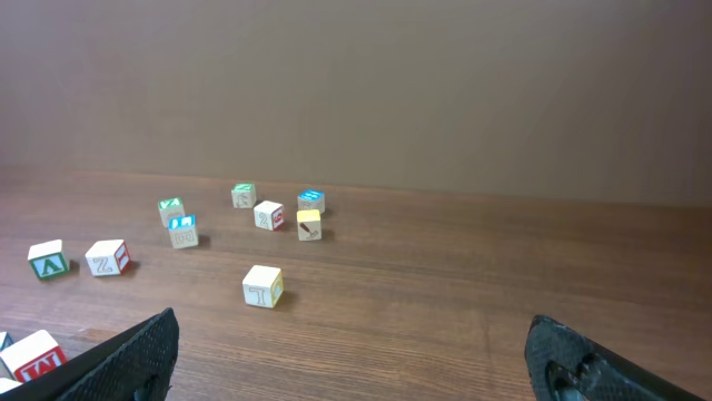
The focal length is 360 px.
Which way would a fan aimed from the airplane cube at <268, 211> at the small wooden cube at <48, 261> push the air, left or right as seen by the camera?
left
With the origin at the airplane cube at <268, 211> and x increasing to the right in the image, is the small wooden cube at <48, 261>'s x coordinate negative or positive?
negative
